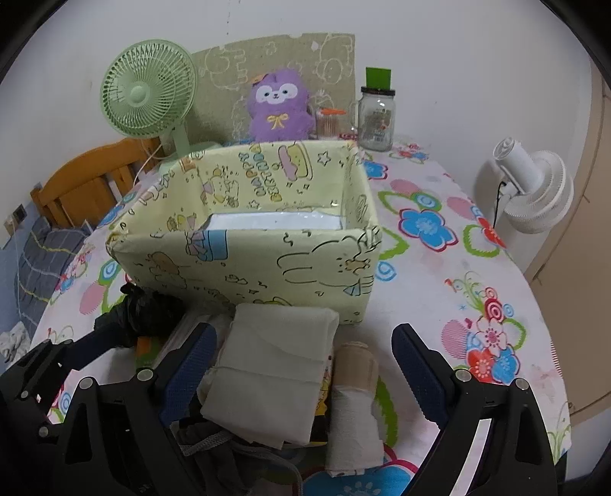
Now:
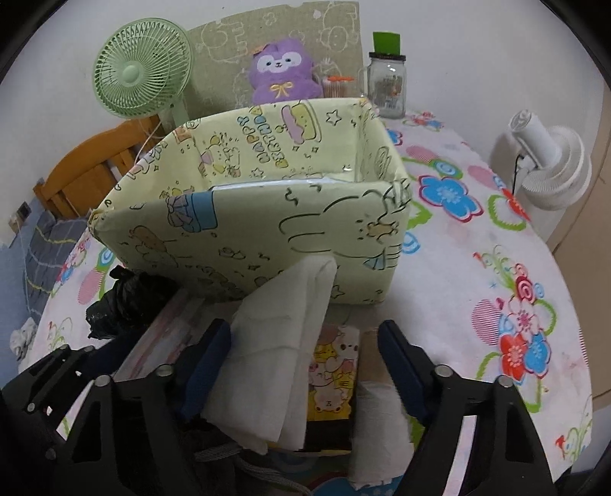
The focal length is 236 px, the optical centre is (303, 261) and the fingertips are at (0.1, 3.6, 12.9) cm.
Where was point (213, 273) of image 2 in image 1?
[217, 295]
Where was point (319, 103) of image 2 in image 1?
[311, 144]
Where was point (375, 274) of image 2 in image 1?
[353, 299]
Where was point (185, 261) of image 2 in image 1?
[194, 284]
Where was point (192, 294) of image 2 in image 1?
[200, 313]
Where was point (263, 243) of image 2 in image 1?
[263, 273]
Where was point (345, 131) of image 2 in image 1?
[333, 171]
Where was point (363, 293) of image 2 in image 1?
[343, 315]
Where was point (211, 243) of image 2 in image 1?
[220, 270]
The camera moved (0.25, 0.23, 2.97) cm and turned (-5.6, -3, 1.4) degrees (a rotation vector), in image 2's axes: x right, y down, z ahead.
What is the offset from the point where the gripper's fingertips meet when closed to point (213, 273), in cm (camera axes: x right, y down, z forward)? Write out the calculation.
In image 1: (217, 295)
Lens distortion: small
Without the rotation = (217, 295) rotated by (5.6, 3, -1.4) degrees = (232, 273)
Disparity in x = 232 - 213 = 19 px
Pixels from centre = 232 - 303 = -71 px
Depth = (focal length * move right - pixels from centre * move ahead) / disparity = (236 * 0.25 - (-71) * 2.97) / 19 = (59 - (-210.87)) / 19 = 269.87 / 19 = 14.2 cm
Right of the camera ~ -5.7 cm
Down from the camera ~ 0.8 cm
From the fingertips = (right, down, depth) - fingertips = (-5.7, 0.8, 14.2) - (0.1, 3.6, 12.9) = (-5.8, -2.8, 1.3) cm
Between the fingers? no
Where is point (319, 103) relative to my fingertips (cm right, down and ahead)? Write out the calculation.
In image 1: (311, 144)
Lens distortion: too large to triangulate
Depth by eye ~ 17.9 cm
Right of the camera ~ 1.4 cm
Down from the camera ~ -14.4 cm
From the fingertips = (right, down, depth) - fingertips = (1.4, -14.4, 17.9) - (0.1, 3.6, 12.9) = (1.3, -18.0, 5.0) cm
Between the fingers? no
